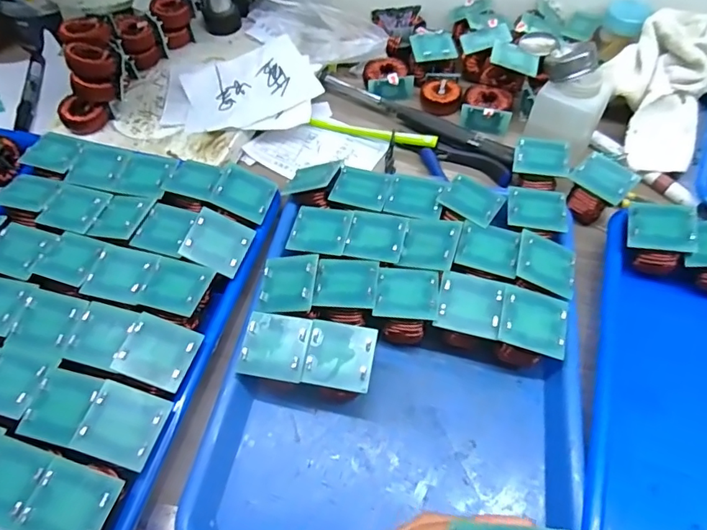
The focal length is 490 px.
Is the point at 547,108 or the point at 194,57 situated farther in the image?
the point at 194,57

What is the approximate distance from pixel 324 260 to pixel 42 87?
1.484ft

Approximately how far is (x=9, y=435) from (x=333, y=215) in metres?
0.27

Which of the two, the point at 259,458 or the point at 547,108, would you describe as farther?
the point at 547,108

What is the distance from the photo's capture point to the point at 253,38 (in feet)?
1.95

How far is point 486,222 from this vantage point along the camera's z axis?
39.5 cm

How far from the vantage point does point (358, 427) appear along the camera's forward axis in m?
0.35

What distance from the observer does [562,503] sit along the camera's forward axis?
306 millimetres

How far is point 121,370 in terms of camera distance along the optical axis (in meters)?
0.33

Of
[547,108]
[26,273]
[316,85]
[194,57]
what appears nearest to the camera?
[26,273]

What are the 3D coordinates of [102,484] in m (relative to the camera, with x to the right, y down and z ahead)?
(-0.150, 0.131, 0.292)

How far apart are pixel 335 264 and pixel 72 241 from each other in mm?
217

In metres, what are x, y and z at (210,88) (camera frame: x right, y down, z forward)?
(-0.153, -0.189, 0.523)

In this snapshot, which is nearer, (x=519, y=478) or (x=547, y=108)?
(x=519, y=478)

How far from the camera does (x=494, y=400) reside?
362 millimetres

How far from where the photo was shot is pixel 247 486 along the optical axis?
333mm

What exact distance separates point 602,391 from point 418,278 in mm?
147

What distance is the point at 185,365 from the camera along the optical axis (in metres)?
0.34

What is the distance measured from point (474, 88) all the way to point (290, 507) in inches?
17.51

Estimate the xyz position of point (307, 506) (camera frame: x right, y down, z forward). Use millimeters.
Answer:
(-31, 162, 327)

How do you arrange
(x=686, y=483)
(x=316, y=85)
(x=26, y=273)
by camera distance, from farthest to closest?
(x=316, y=85)
(x=26, y=273)
(x=686, y=483)

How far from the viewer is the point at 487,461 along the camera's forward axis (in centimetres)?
33.8

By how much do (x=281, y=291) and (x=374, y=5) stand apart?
0.41 m
